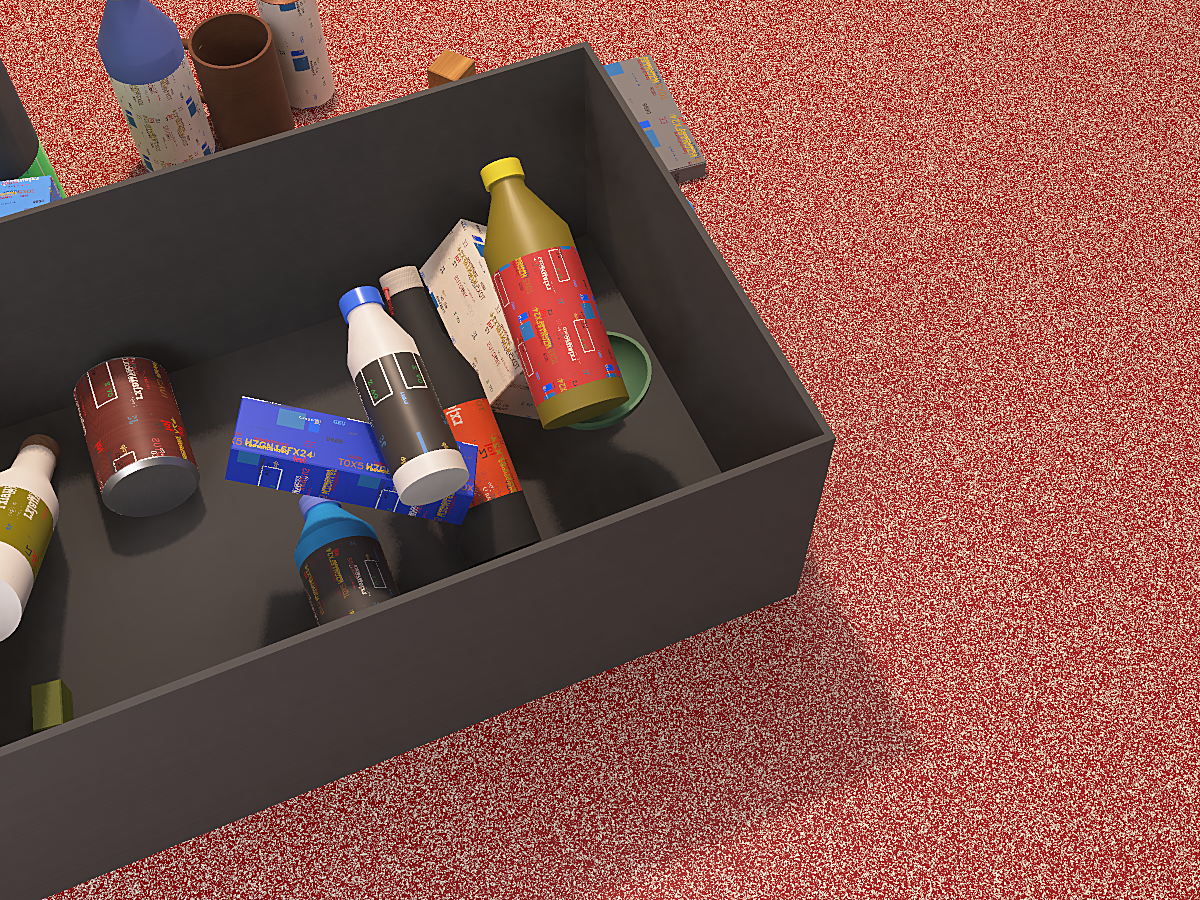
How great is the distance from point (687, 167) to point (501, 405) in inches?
13.33

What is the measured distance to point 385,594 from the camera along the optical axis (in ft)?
3.288

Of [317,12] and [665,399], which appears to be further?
[317,12]

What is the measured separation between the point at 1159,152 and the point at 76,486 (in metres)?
1.017

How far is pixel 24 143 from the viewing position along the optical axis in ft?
3.553

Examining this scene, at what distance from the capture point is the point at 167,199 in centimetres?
102.5

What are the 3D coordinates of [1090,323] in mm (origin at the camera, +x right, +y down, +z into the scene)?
(425, -110, 1205)

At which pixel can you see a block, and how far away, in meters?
[50, 705], 0.988 meters

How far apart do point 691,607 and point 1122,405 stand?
1.404 ft

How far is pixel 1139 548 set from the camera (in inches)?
42.77

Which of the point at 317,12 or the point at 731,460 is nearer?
the point at 731,460

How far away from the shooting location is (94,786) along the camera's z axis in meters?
0.845

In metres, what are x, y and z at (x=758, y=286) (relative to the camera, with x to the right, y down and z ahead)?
(0.140, -0.144, 1.228)

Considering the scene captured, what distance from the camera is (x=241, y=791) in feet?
3.077

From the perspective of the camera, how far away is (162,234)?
105.0 centimetres

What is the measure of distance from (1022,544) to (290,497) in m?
0.579

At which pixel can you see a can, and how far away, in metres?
[135,437], 1.054 metres

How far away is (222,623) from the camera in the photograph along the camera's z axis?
1.052 meters
